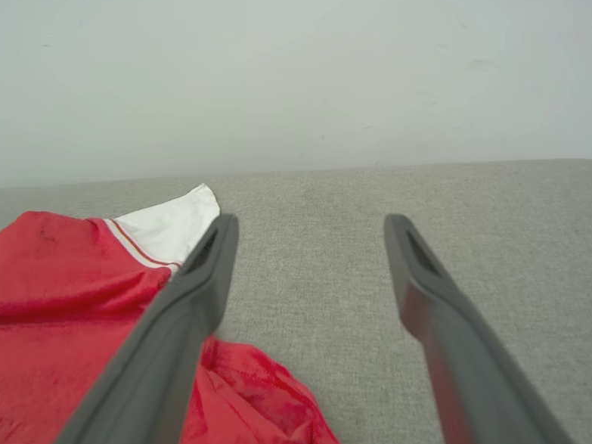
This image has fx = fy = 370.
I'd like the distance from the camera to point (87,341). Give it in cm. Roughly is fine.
Estimated at 25 centimetres.
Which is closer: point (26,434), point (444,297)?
Point (444,297) is nearer.
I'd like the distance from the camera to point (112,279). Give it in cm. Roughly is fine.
Approximately 28 centimetres.
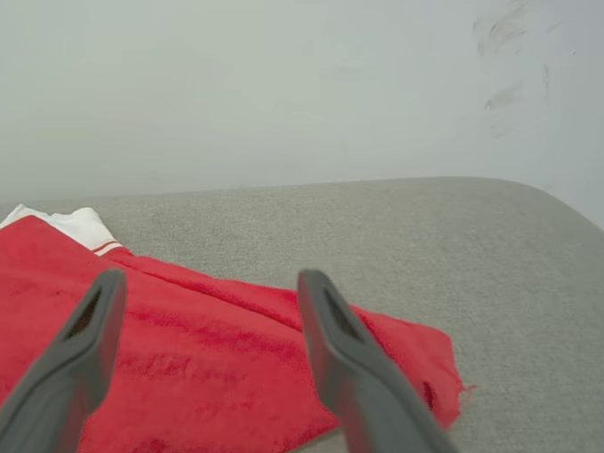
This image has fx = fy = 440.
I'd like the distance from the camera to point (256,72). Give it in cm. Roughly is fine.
Estimated at 57 centimetres.
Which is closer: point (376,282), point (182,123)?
Point (376,282) is nearer.
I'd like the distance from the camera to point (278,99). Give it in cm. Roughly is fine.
Approximately 59 centimetres.
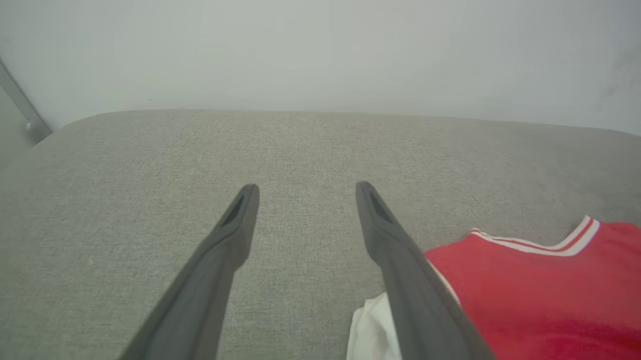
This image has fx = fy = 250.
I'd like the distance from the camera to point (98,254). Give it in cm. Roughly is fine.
Estimated at 19 centimetres.
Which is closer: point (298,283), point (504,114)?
Point (298,283) is nearer.
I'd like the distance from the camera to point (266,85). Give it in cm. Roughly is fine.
Approximately 53 centimetres.
